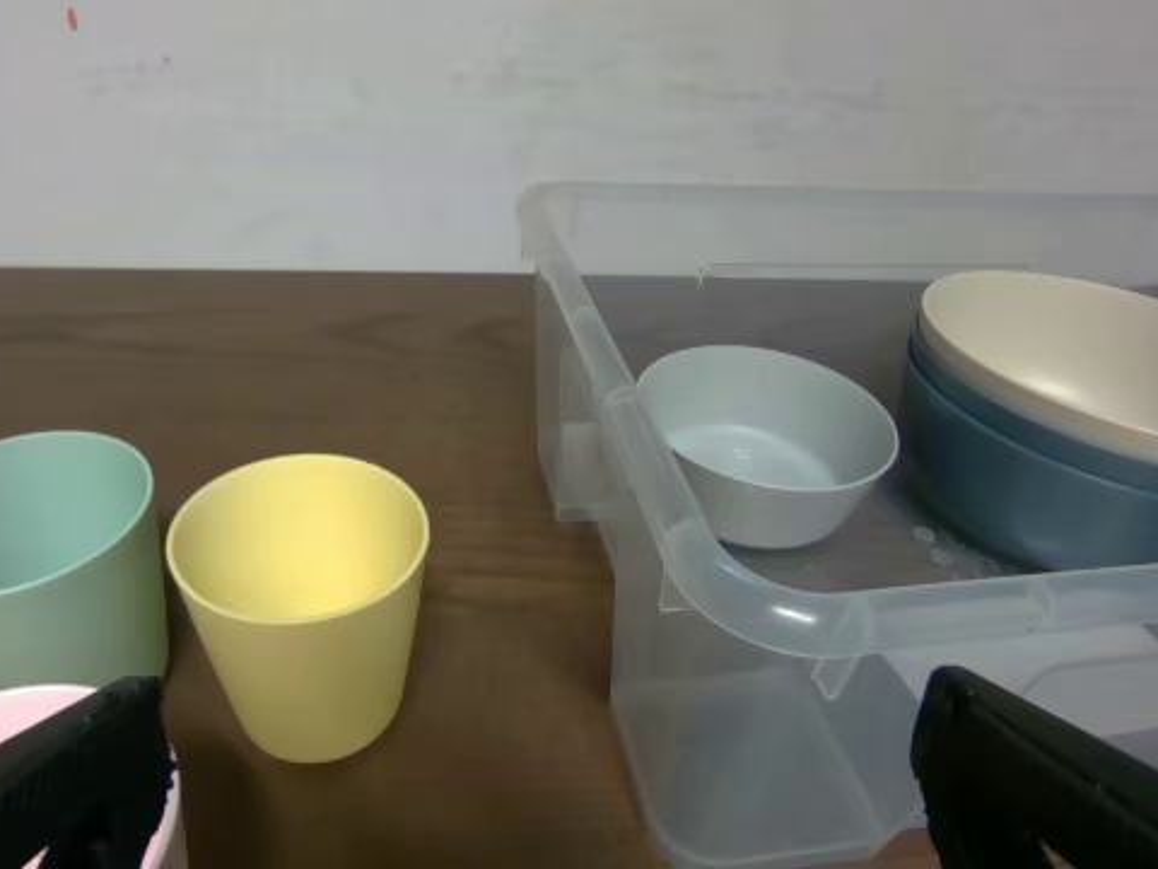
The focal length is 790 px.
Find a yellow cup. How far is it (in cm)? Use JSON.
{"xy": [297, 539], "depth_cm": 27.4}
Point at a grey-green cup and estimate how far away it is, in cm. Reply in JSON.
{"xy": [15, 546], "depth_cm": 27.1}
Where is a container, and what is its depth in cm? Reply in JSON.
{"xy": [780, 648], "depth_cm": 15.2}
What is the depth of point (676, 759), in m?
0.21
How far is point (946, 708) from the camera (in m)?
0.08
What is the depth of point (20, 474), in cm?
26.7
